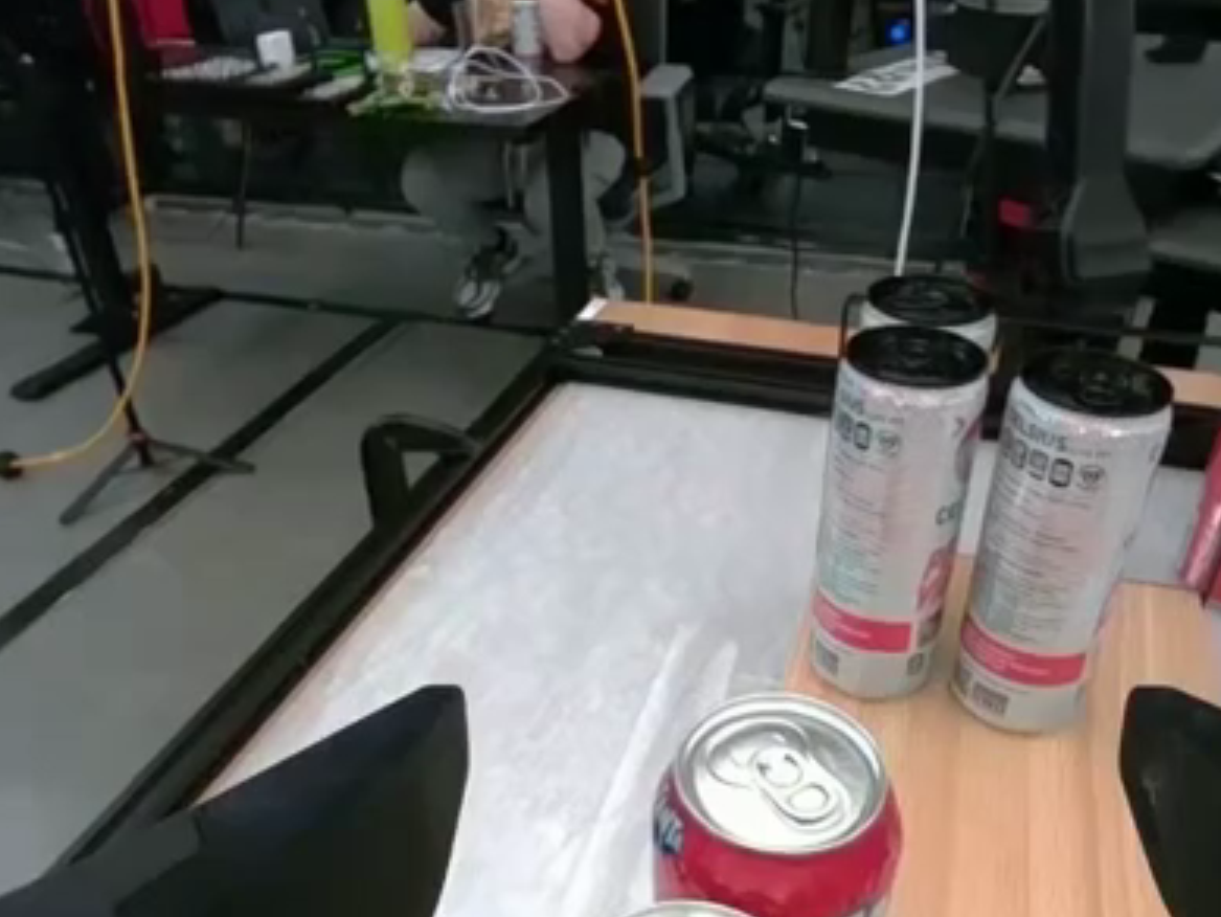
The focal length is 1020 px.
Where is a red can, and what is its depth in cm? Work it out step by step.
Position in the image: (779, 818)
Edge pixels: (656, 846), (886, 897)
Apparent size = sqrt((886 - 656)^2 + (897 - 846)^2) = 236 px
Physical size: about 5.8 cm
Depth = focal length * physical size / apparent size = 1020 * 5.8 / 236 = 25.1 cm
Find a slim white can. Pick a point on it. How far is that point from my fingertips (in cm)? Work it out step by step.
Where the fingertips would meet: at (787, 729), depth: about 11.0 cm
Slim white can: at (1084, 431), depth: about 35.0 cm
Forward = object depth - fingertip depth = 35.0 - 11.0 = 24.0 cm
Right of the fingertips: about 12.5 cm
Down from the fingertips: about -6.0 cm
Straight-line distance = sqrt(forward^2 + right^2 + down^2) = sqrt(24.0^2 + 12.5^2 + (-6.0)^2) = 27.7 cm
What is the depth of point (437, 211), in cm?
244.9
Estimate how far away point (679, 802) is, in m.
0.252
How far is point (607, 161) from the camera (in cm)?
255.8
